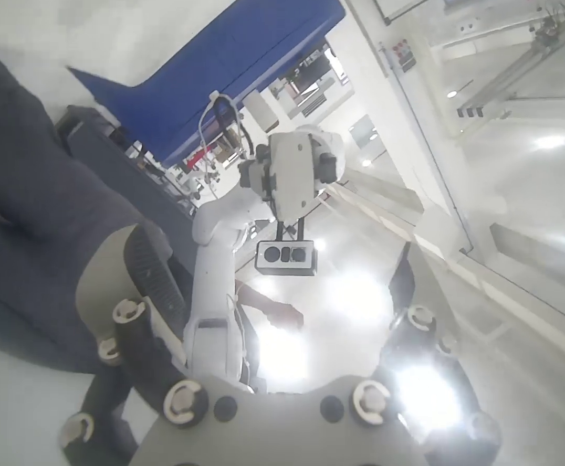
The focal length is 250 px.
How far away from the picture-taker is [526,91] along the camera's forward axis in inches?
145.96

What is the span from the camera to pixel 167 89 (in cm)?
58.7

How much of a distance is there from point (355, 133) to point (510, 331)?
557.4 cm

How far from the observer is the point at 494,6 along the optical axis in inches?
142.74

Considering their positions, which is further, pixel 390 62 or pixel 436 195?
pixel 436 195

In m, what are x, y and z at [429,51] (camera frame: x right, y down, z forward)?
(2.300, -2.836, 3.752)

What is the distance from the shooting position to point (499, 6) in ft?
11.70

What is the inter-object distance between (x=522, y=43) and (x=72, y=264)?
632.8 cm

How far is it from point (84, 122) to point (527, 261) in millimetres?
6561

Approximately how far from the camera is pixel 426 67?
3828 mm

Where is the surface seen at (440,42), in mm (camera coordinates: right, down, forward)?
(2883, -3491, 4348)

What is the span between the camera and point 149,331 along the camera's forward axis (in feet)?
0.23

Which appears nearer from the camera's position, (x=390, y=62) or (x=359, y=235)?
(x=390, y=62)

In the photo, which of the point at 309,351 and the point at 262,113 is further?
the point at 309,351

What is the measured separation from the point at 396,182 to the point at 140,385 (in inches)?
265.97

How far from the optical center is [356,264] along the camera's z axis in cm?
612.3

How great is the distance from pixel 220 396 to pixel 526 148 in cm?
578.4

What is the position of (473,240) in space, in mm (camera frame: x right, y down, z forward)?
(3847, 153, 4901)

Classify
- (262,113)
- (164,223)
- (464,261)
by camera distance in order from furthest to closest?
(464,261), (164,223), (262,113)

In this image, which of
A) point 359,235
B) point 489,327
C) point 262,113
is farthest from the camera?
point 359,235

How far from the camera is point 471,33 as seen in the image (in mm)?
4131

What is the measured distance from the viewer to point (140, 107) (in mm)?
584

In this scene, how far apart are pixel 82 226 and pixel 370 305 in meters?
5.55
